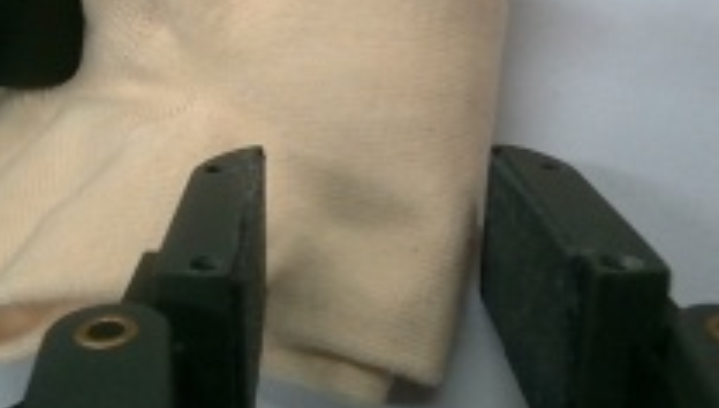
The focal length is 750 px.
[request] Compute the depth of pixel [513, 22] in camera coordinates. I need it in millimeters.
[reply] 135 mm
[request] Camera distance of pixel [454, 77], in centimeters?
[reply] 9.9 cm
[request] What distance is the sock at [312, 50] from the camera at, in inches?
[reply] 4.6 in
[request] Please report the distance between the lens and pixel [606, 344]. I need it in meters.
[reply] 0.071 m
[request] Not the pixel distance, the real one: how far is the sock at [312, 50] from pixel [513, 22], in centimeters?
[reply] 4.0 cm
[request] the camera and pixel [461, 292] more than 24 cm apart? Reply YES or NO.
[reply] NO
